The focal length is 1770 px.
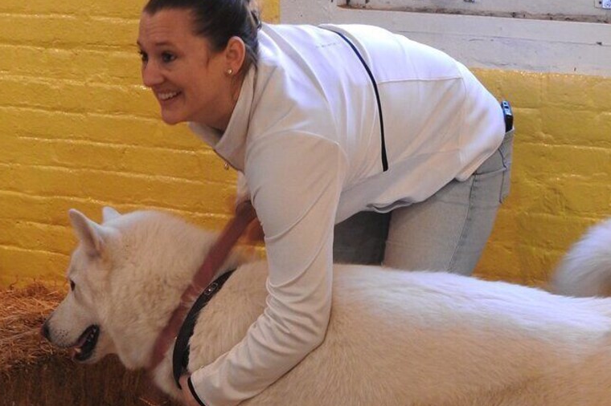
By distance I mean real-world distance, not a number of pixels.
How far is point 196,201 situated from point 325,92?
3142mm

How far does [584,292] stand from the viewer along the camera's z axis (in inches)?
190

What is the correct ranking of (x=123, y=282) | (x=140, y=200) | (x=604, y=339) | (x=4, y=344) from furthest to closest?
(x=140, y=200), (x=4, y=344), (x=123, y=282), (x=604, y=339)

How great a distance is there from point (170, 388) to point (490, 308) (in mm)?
1010

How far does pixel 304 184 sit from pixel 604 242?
1.09 meters

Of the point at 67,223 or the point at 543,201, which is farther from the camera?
the point at 67,223

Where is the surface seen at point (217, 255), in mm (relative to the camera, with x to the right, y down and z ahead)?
(-242, 145, 4873)

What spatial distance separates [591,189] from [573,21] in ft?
1.96

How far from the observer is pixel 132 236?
4948 mm

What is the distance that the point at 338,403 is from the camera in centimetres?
433

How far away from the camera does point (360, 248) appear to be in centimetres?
526

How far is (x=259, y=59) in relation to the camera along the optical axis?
4.17m

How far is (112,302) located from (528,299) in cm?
122

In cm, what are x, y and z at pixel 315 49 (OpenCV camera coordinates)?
(3, -38, 443)

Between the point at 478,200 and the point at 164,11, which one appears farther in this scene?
the point at 478,200

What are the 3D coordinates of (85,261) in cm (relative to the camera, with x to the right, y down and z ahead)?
(-62, 17, 497)

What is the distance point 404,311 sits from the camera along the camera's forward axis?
14.2 ft

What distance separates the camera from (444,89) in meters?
4.80

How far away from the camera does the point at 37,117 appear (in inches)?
299

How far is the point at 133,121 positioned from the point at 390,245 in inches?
100

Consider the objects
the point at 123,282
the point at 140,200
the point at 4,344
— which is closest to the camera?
the point at 123,282

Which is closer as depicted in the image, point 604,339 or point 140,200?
point 604,339

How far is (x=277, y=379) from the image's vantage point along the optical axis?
4.39 m
